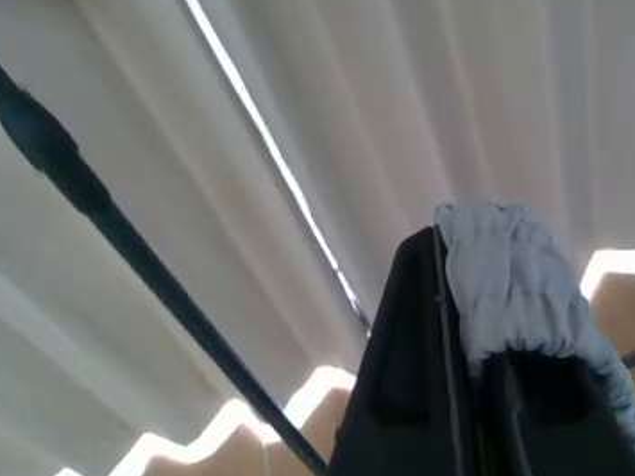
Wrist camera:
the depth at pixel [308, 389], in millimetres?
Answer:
approximately 1065 millimetres
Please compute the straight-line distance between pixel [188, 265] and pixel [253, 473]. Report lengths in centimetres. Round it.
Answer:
approximately 43 centimetres
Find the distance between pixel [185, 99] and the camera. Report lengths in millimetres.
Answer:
approximately 656 millimetres
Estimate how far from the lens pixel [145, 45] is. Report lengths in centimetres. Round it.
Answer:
approximately 62 centimetres
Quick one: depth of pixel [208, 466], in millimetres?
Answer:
approximately 1071 millimetres
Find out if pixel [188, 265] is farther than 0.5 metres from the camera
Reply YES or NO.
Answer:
YES
